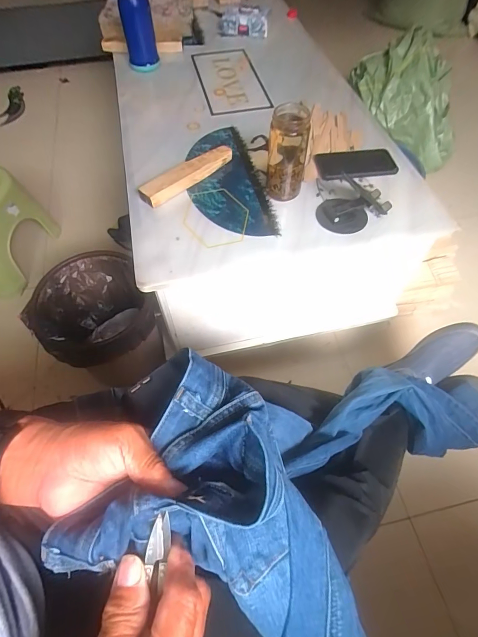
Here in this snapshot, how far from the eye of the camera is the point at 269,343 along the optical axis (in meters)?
0.892

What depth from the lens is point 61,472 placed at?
280 mm

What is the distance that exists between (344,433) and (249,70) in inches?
39.93

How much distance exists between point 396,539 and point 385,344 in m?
0.478

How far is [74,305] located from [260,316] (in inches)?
16.80

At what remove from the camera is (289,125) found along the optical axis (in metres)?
0.597

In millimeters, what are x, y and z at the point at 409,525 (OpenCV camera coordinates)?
(360, 437, 762)

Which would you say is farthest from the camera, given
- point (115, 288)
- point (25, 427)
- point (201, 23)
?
point (201, 23)

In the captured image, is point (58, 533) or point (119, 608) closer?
point (119, 608)

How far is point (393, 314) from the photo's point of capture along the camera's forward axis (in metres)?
0.898

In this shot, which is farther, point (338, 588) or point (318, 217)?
point (318, 217)

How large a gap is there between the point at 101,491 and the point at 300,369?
69.9 cm

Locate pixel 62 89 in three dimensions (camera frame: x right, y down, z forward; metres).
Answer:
(-0.813, -1.052, 1.657)

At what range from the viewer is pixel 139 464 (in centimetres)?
28.3

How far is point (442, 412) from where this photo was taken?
691 millimetres

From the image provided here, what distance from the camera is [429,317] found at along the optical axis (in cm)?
101.3

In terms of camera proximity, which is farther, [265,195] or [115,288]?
[115,288]

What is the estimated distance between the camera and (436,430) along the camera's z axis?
63.8 cm

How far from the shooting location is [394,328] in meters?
1.018

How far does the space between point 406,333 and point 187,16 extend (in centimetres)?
113.0

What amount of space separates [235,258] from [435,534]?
70.7 cm

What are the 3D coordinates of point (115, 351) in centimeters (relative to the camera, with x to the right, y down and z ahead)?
(-24.4, 6.6, 71.3)

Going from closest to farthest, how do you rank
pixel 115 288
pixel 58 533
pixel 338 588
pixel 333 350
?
pixel 58 533
pixel 338 588
pixel 115 288
pixel 333 350
